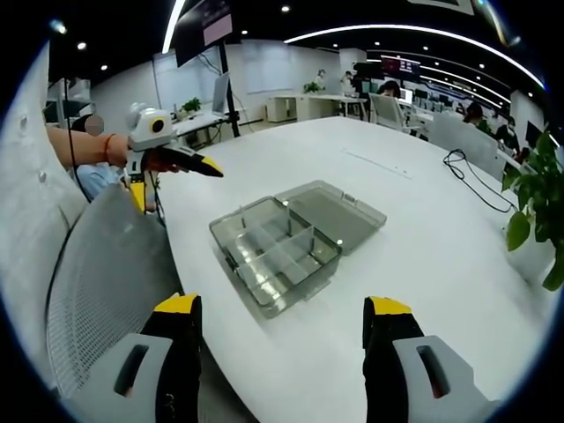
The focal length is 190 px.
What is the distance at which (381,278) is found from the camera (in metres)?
0.218

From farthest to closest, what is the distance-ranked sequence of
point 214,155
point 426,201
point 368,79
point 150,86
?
point 150,86, point 368,79, point 214,155, point 426,201

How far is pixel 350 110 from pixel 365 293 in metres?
4.464

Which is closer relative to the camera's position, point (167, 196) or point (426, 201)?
point (426, 201)

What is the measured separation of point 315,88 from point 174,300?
4754 millimetres

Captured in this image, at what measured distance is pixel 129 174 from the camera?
209mm

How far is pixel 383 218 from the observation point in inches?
10.42

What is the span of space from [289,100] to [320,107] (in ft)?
3.634

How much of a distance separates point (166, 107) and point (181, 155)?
486.2 cm

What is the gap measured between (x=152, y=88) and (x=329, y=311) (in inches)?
210.42

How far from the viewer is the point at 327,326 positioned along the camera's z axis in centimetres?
17.9

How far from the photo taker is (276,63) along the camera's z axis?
3.922 meters

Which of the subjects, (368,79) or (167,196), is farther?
(368,79)

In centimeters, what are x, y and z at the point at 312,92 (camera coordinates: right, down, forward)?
(71.1, -292.8, 371.6)

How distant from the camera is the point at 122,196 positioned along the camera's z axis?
0.827 feet

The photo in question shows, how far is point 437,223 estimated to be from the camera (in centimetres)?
28.1

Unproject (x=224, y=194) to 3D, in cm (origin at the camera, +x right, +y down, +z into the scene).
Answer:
(-13.6, -5.0, 41.9)

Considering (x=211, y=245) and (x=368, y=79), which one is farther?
(x=368, y=79)

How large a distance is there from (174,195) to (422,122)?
8.927ft

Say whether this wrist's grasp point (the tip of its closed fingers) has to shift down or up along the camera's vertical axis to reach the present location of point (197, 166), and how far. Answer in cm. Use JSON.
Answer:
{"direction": "up", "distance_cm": 14.5}

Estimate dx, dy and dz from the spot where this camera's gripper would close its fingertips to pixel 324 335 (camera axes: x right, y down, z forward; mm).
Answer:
(42, 70, 46)

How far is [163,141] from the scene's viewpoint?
9.57 inches

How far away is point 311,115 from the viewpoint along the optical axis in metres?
3.511

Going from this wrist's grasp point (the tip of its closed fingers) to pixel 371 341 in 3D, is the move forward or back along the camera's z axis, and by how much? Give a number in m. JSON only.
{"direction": "back", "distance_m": 0.035}

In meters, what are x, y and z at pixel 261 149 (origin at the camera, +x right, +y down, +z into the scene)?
(-0.077, -0.240, 0.644)

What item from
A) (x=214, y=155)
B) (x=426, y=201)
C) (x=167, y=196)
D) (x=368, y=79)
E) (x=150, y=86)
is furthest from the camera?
(x=150, y=86)

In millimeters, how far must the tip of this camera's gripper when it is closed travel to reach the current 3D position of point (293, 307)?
91
